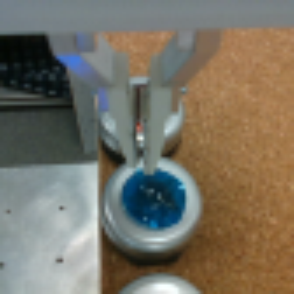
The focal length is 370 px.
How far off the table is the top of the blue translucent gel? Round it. Its top is 0.04 metres up.
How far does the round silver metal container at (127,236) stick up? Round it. I'd say 0.04 metres.
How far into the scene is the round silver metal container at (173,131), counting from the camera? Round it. The camera is 0.28 metres from the round silver metal container at (173,131).
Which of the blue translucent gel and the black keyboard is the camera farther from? The black keyboard sits farther back.
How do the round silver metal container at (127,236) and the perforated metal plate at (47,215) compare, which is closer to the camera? That would be the round silver metal container.
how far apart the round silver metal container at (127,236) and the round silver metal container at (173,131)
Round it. It comes to 0.09 metres.
